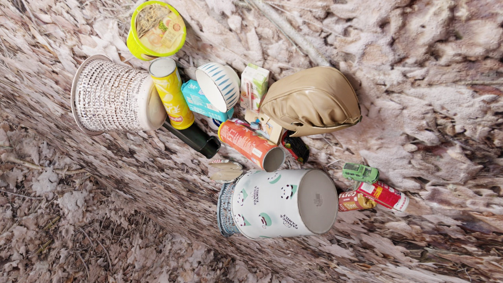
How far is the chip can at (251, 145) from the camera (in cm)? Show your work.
Opposite edges: (221, 123), (281, 165)
Real span across the view: about 18.9 cm
Span in the image = sqrt((281 - 221)^2 + (165 - 123)^2) = 73 px
Focal length: about 360 px
Depth = focal length * real span / span in the image = 360 * 18.9 / 73 = 93.2 cm
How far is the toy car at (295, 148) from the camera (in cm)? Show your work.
Opposite edges: (284, 133), (308, 159)
Real span across the view: about 9.1 cm
Span in the image = sqrt((308 - 284)^2 + (159 - 133)^2) = 35 px
Depth = focal length * real span / span in the image = 360 * 9.1 / 35 = 93.6 cm
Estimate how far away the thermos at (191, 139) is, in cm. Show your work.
Opposite edges: (167, 117), (217, 151)
Real span across the view: about 19.5 cm
Span in the image = sqrt((217 - 167)^2 + (151 - 117)^2) = 60 px
Depth = focal length * real span / span in the image = 360 * 19.5 / 60 = 117.0 cm
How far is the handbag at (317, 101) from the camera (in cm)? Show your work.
Opposite edges: (260, 109), (360, 109)
Real span across the view: about 20.3 cm
Span in the image = 360 - 260 = 100 px
Depth = focal length * real span / span in the image = 360 * 20.3 / 100 = 73.1 cm
